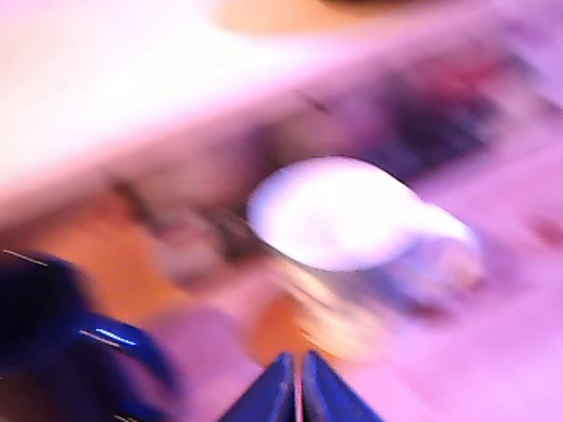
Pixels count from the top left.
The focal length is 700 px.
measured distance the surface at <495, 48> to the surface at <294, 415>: 46 cm
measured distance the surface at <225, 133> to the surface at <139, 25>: 13 cm
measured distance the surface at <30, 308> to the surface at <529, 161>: 36 cm
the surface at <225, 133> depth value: 41 cm
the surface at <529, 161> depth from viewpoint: 52 cm
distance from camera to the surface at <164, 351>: 44 cm
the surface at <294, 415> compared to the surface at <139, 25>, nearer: The surface at <294, 415>
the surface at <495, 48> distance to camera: 52 cm
